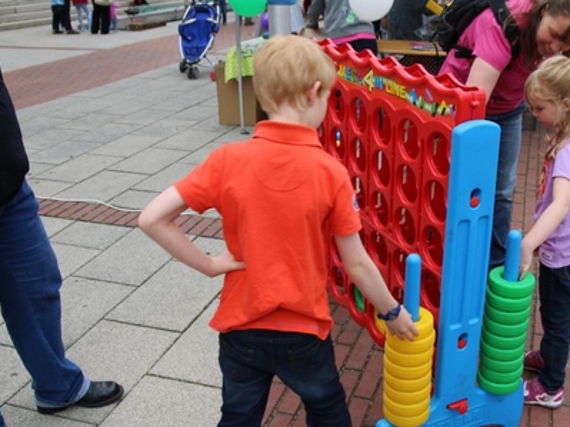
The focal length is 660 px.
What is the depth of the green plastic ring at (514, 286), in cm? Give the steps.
Edge pixels: (488, 279), (534, 288)
Actual span ≈ 16.0 cm
Span in the image = √((534 − 488)² + (288 − 279)²) = 47 px
Depth = focal length × actual span / span in the image = 660 × 16.0 / 47 = 224.7 cm
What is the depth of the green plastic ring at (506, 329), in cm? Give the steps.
Edge pixels: (482, 327), (528, 328)
Actual span ≈ 16.1 cm
Span in the image = √((528 − 482)² + (328 − 327)²) = 46 px
Depth = focal length × actual span / span in the image = 660 × 16.1 / 46 = 231.0 cm
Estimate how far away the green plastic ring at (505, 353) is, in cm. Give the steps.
Edge pixels: (480, 352), (524, 354)
Actual span ≈ 15.6 cm
Span in the image = √((524 − 480)² + (354 − 352)²) = 44 px
Depth = focal length × actual span / span in the image = 660 × 15.6 / 44 = 234.0 cm
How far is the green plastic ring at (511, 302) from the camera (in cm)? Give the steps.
Edge pixels: (486, 299), (530, 304)
Actual span ≈ 15.6 cm
Span in the image = √((530 − 486)² + (304 − 299)²) = 44 px
Depth = focal length × actual span / span in the image = 660 × 15.6 / 44 = 234.0 cm
